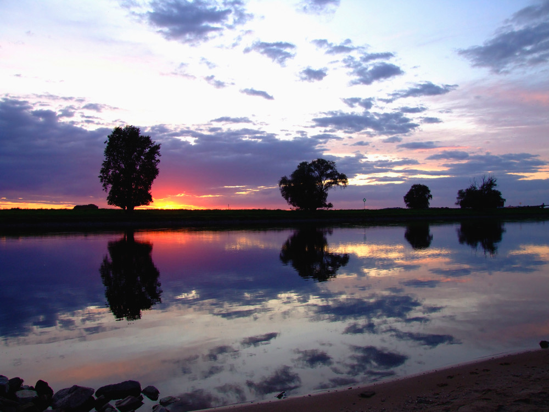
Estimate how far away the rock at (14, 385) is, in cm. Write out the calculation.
Edge pixels: (13, 377), (13, 393)
True span ≈ 26.4 cm
Span in the image = 393 - 377 = 16 px
Focal length ≈ 380 px
Distance = focal length × true span / span in the image = 380 × 26.4 / 16 = 627.0 cm
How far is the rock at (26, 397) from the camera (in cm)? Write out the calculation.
Edge pixels: (16, 397), (37, 395)
True span ≈ 34.1 cm
Span in the image = √((37 - 16)² + (397 - 395)²) = 21 px
Distance = focal length × true span / span in the image = 380 × 34.1 / 21 = 617.0 cm
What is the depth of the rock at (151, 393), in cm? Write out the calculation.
Edge pixels: (143, 388), (158, 398)
True span ≈ 30.4 cm
Span in the image = √((158 - 143)² + (398 - 388)²) = 18 px
Distance = focal length × true span / span in the image = 380 × 30.4 / 18 = 641.8 cm
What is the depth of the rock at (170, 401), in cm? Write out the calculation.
Edge pixels: (159, 404), (178, 397)
True span ≈ 32.2 cm
Span in the image = √((178 - 159)² + (404 - 397)²) = 20 px
Distance = focal length × true span / span in the image = 380 × 32.2 / 20 = 611.8 cm
